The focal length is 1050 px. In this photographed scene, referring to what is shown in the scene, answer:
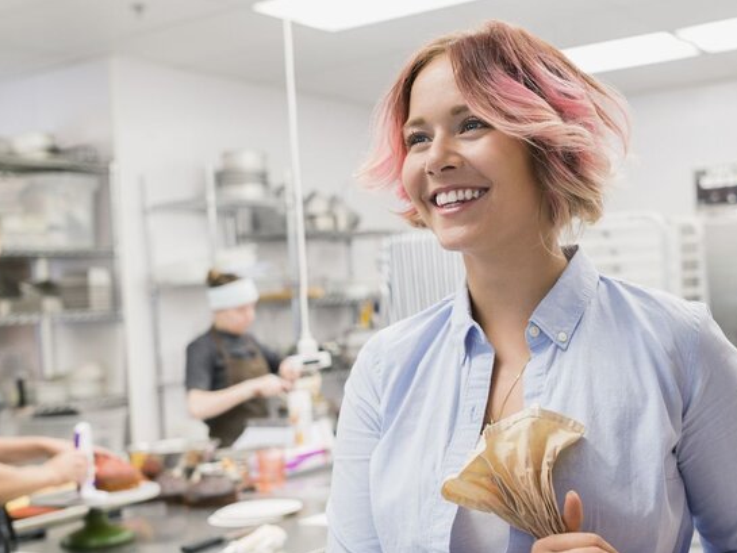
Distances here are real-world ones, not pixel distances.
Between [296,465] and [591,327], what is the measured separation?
8.58ft

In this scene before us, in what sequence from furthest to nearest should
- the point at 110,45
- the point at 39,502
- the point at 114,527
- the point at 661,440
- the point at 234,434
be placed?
the point at 110,45
the point at 234,434
the point at 39,502
the point at 114,527
the point at 661,440

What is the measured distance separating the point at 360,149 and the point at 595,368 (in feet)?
22.2

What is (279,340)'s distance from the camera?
7139mm

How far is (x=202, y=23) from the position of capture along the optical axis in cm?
548

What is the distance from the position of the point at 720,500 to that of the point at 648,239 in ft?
8.87

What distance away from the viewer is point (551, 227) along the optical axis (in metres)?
1.22

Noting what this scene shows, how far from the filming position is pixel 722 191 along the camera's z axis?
293 inches

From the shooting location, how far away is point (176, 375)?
21.0 ft

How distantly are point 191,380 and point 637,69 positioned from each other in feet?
12.9

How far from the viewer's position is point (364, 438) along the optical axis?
4.08 feet

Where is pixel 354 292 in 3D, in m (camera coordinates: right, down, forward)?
(-0.08, 0.11, 6.74)

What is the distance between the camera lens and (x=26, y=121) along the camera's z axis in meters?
6.61

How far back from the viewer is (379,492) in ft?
3.90

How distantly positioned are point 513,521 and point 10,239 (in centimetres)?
500

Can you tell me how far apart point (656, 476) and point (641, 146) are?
23.2 ft

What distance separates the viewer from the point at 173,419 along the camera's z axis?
637cm

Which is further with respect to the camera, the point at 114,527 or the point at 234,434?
the point at 234,434

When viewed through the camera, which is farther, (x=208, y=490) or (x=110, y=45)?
(x=110, y=45)

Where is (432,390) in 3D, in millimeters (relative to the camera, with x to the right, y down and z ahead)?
(75, 132, 1215)

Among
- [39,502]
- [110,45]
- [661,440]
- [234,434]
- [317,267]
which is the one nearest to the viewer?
[661,440]

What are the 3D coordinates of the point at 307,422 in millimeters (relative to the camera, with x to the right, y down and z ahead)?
(-209, 517, 3738)
